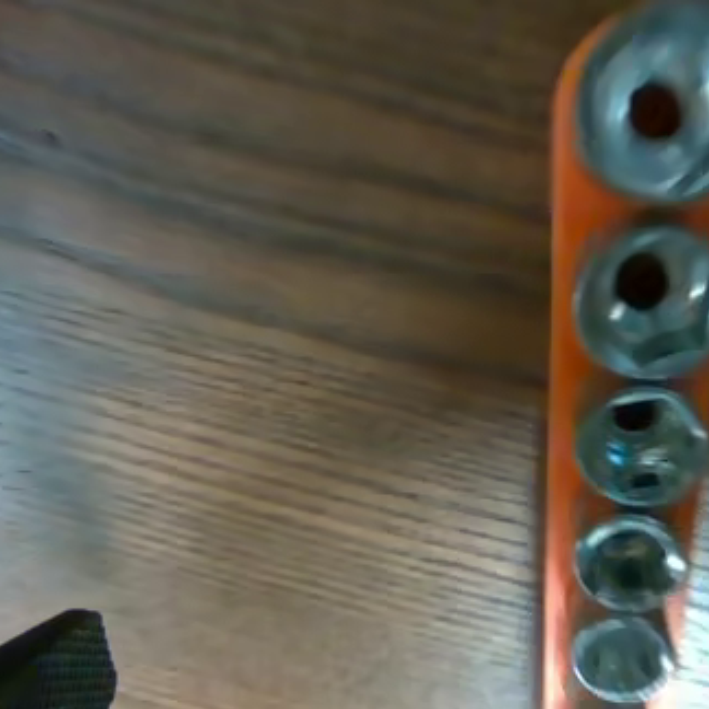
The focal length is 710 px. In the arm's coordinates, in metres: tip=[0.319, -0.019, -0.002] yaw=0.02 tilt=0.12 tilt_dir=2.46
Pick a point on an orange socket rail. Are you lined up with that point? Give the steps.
Orange socket rail: pixel (591, 208)
Where the gripper would land: (455, 608)
Offset right in the image ≈ 0.014 m
Offset up in the image ≈ 0.059 m
Image right, in the arm's axes = (cos(yaw), sin(yaw)) = (cos(0.02), sin(0.02)) = (1.000, 0.020)
Image up, in the arm's axes = (-sin(yaw), cos(yaw)) = (-0.020, 1.000)
Move = offset right * image right + offset up * image up = 0.014 * (1.000, 0.020) + 0.059 * (-0.020, 1.000) = (0.013, 0.059) m
Target = tip + move = (0.319, -0.019) + (0.013, 0.059) = (0.332, 0.040) m
Length of the move = sqrt(0.013^2 + 0.059^2) = 0.060 m
Lined up (within 0.02 m)? 0.060 >= 0.02, so no
